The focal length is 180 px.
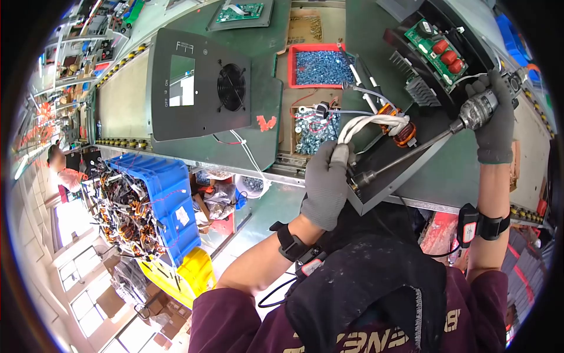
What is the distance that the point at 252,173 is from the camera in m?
0.522

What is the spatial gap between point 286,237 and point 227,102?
29.8 cm

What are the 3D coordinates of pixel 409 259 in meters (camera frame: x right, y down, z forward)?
(0.162, 0.104, 0.181)

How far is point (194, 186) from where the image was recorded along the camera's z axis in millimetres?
1081

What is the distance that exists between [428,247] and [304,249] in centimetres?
53.2

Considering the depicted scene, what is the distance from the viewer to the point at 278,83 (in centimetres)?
41.4

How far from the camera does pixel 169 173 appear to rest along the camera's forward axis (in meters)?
0.541

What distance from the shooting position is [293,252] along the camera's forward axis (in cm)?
24.6

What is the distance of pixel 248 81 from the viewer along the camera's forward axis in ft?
1.365

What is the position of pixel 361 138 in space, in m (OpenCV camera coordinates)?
(0.181, -0.102, 0.405)

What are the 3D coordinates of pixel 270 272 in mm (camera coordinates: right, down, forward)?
(-26, 146, 260)

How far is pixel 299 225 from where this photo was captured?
249 millimetres

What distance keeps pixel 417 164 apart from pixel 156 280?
1.494m

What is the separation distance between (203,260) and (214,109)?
723 millimetres

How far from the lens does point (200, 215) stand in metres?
1.120

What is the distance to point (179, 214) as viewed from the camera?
23.80 inches
